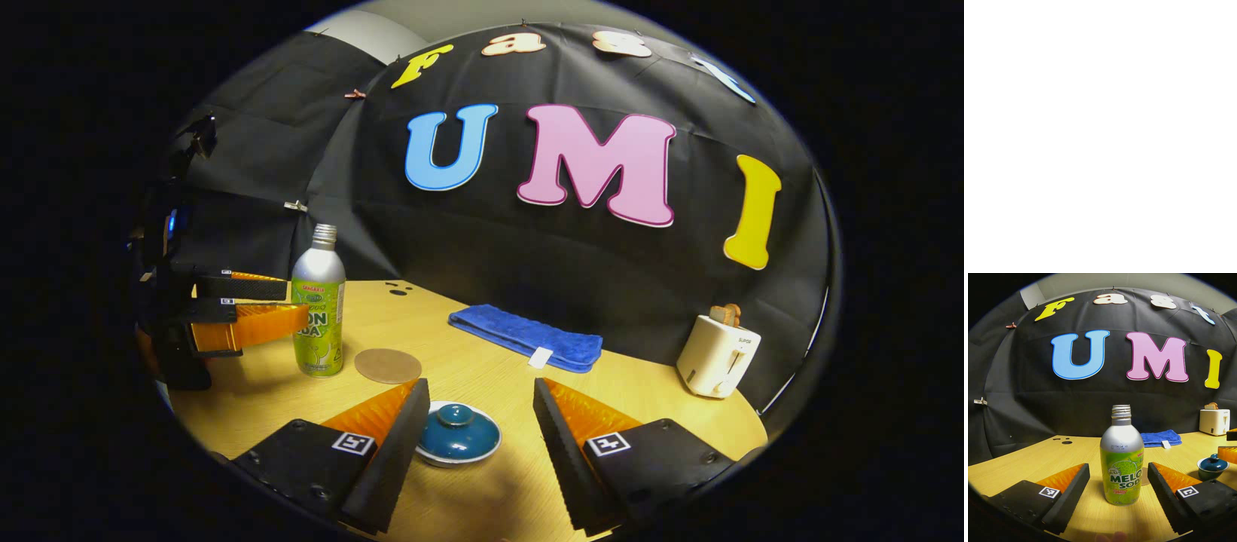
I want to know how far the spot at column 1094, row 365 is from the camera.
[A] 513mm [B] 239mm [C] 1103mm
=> [A]
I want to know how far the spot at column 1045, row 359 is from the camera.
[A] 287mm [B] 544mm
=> [B]
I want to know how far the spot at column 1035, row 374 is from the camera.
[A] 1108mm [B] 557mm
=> [B]
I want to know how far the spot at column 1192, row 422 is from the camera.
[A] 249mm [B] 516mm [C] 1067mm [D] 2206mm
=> [B]
